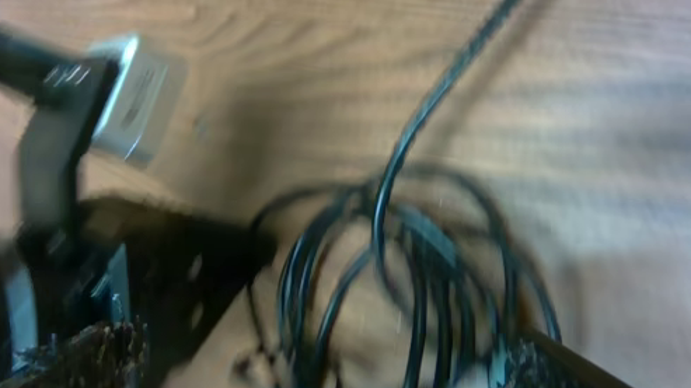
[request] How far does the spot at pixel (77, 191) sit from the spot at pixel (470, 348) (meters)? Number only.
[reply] 0.16
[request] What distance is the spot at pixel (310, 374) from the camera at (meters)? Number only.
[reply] 0.22
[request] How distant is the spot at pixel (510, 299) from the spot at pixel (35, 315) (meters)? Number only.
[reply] 0.17
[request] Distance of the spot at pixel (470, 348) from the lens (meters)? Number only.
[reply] 0.18
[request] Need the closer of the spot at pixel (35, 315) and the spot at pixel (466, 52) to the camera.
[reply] spot at pixel (35, 315)
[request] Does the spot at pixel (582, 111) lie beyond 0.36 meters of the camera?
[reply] No.
